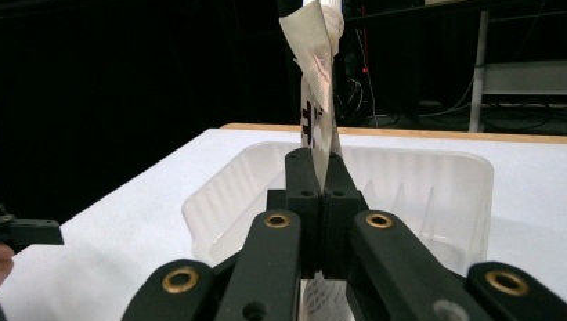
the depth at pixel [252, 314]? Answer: roughly 0.049m
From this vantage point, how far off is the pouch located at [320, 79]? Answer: roughly 0.092m
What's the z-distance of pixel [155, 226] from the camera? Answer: roughly 0.412m
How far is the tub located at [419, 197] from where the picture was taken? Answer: roughly 0.266m
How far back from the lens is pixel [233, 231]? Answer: roughly 0.264m
